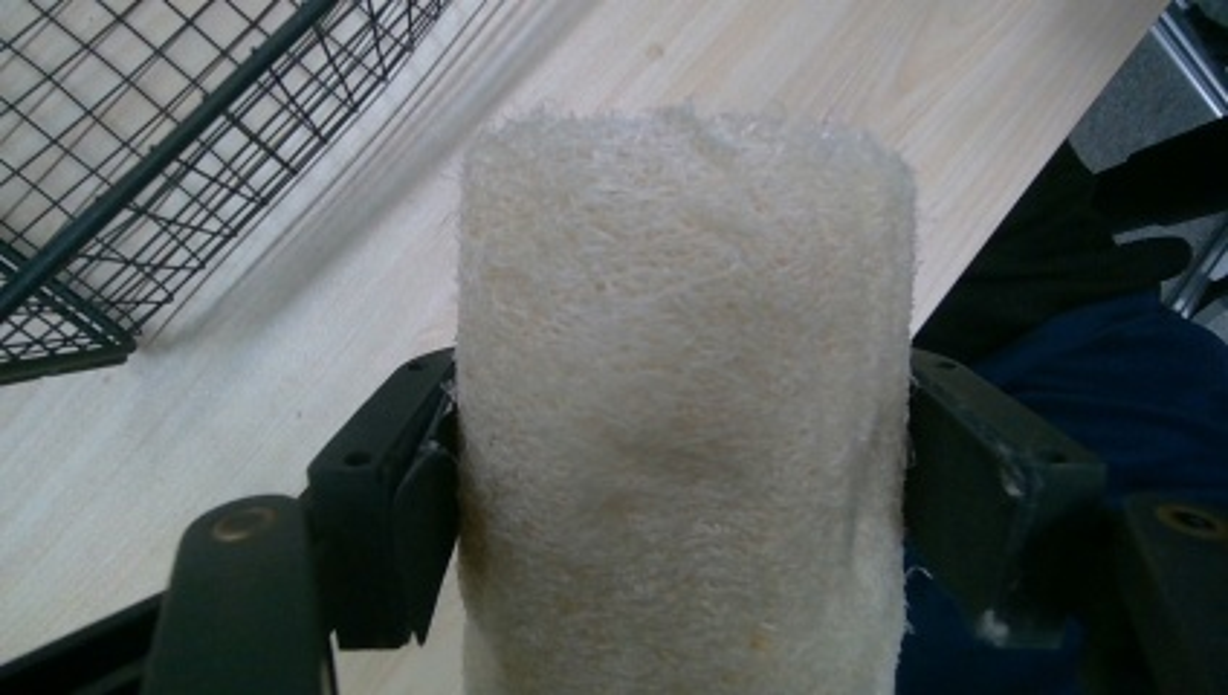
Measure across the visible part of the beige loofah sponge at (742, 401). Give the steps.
True size: about 5.6 cm
Endpoints: (459, 401), (905, 401)
Apparent size = 905 - 459 = 446 px
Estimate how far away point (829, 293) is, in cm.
6.8
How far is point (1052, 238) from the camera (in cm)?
31.9
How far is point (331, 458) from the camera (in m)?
0.067
